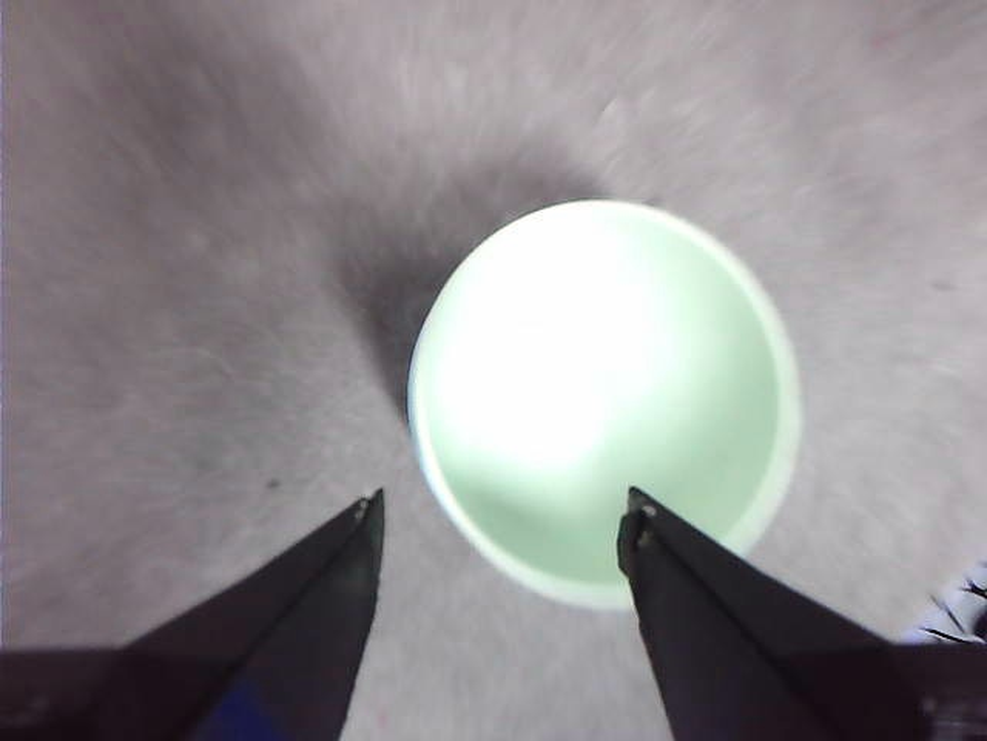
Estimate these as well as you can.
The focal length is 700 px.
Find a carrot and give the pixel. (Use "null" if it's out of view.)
null
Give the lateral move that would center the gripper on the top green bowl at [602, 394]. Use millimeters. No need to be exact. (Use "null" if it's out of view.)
43 mm right
